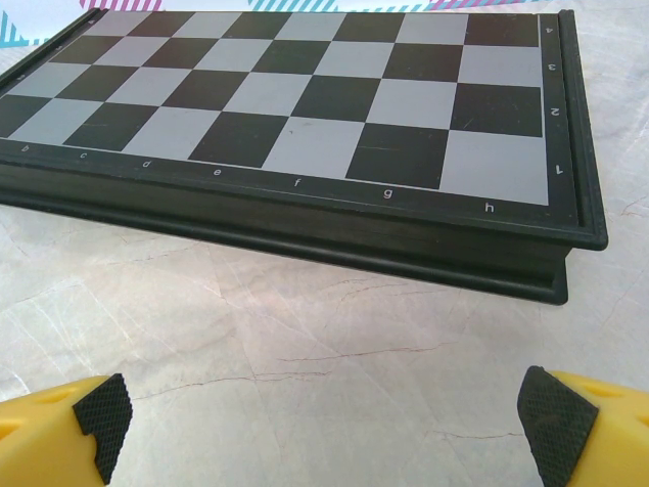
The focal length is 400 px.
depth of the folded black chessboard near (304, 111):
21 centimeters
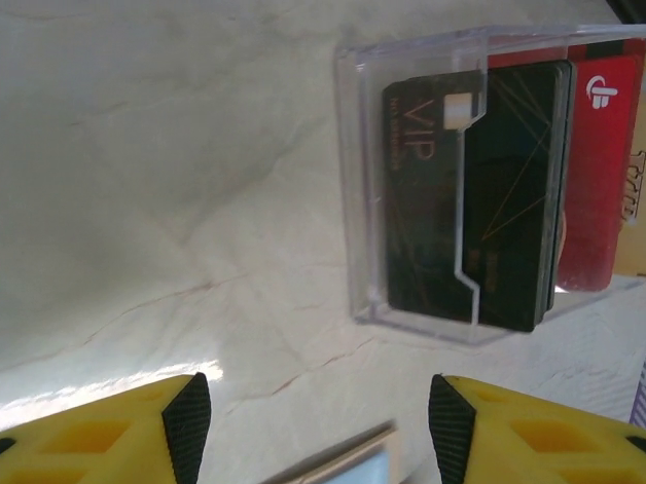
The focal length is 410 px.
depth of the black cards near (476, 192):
14 centimeters
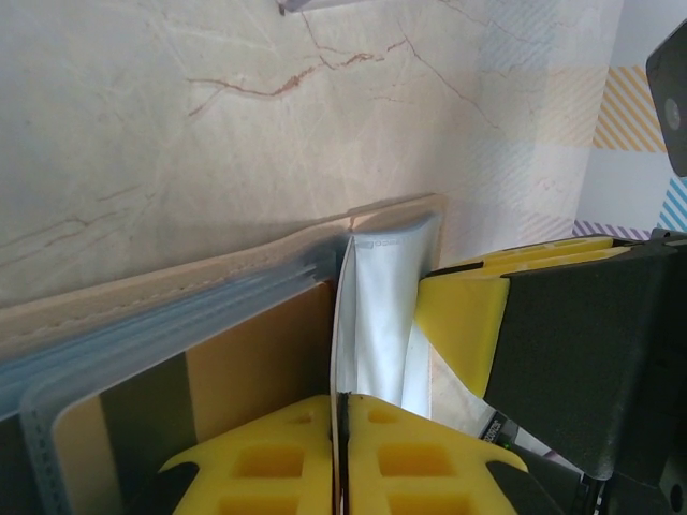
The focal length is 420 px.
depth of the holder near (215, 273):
8 centimeters
